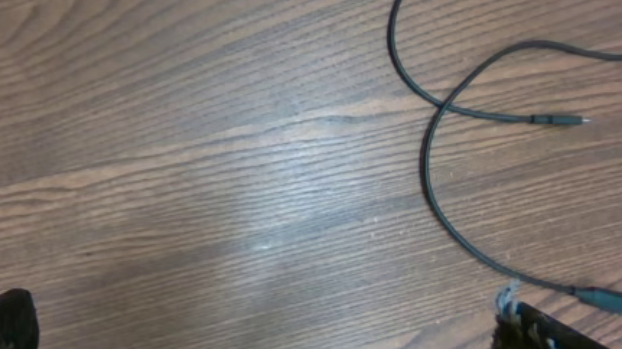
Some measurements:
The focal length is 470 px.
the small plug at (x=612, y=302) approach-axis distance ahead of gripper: 17.6 centimetres
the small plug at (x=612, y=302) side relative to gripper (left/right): right
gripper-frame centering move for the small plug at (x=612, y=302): right by 23.8 centimetres, down by 16.4 centimetres
